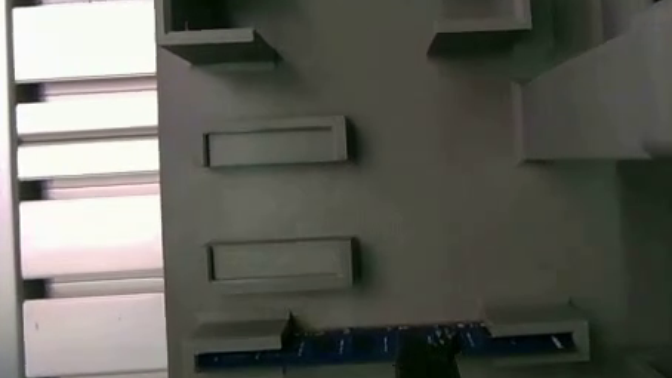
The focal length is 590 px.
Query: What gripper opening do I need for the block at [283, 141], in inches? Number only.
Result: 0.7
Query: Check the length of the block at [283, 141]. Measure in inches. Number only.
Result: 2.1
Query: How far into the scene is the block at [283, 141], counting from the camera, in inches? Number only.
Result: 8.7
